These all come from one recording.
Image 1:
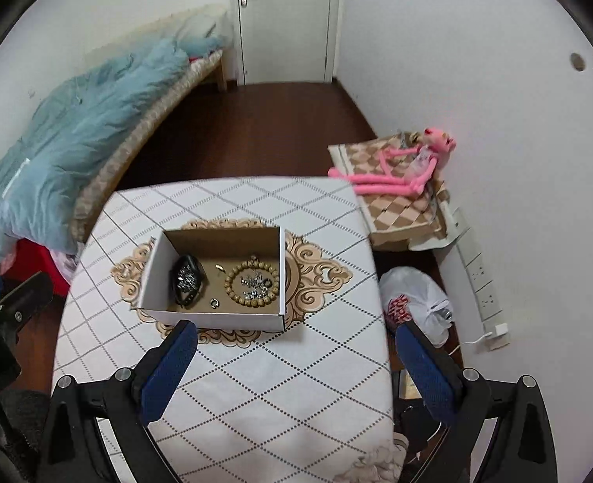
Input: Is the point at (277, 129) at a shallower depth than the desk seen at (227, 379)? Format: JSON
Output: {"result": false}
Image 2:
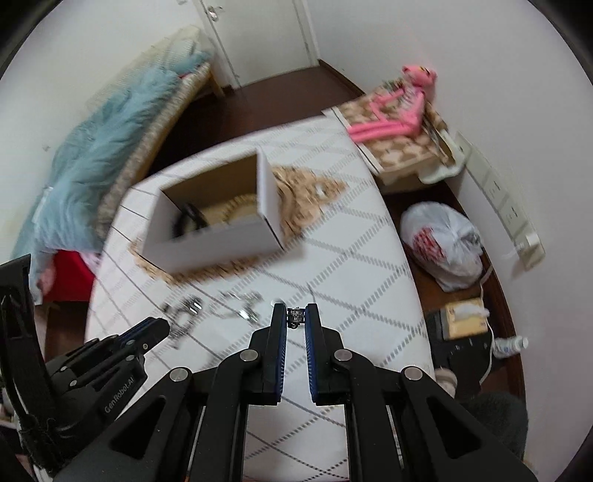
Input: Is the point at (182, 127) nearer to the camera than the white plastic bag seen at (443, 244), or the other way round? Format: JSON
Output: {"result": "white plastic bag seen at (443, 244)"}
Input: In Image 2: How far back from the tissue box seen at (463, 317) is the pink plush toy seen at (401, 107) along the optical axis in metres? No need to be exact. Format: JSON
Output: {"result_m": 0.15}
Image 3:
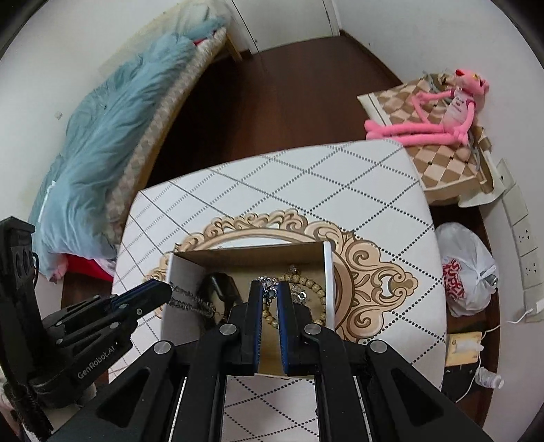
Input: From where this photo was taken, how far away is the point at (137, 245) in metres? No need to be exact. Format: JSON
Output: {"result_m": 0.37}
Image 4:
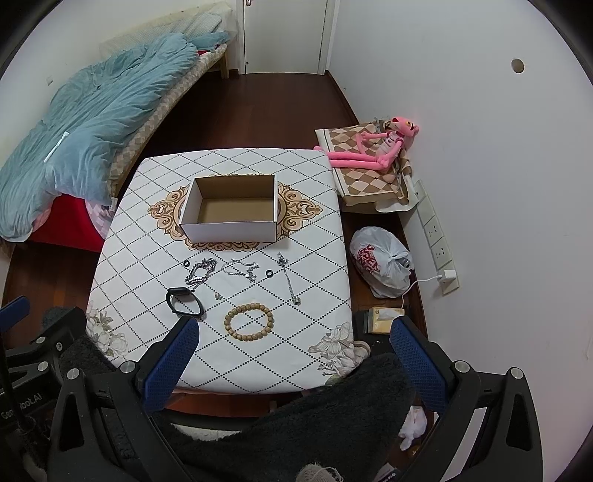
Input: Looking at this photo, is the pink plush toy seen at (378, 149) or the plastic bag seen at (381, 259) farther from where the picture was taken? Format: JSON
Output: {"result": "pink plush toy"}
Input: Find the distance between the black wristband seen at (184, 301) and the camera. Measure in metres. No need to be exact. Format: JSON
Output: {"result_m": 0.39}
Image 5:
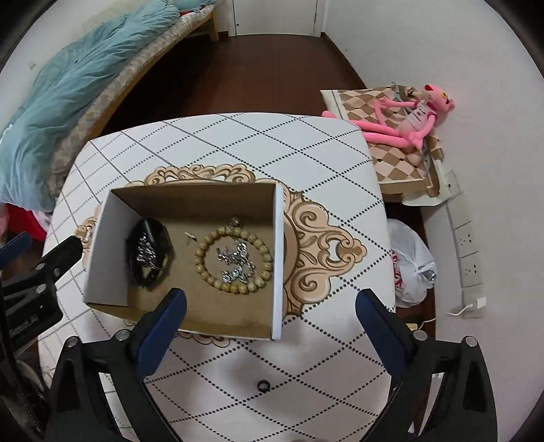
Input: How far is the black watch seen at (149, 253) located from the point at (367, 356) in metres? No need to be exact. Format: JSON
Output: {"result_m": 0.26}
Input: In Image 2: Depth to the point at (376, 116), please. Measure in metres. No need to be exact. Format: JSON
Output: {"result_m": 0.72}
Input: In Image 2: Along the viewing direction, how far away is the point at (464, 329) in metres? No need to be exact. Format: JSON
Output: {"result_m": 0.46}
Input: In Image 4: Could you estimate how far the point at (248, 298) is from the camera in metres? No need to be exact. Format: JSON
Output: {"result_m": 0.40}
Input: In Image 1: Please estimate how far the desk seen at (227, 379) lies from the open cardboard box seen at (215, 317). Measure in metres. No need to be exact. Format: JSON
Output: {"result_m": 0.09}
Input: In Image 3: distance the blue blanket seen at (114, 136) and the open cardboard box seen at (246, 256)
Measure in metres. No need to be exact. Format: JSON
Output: {"result_m": 0.62}
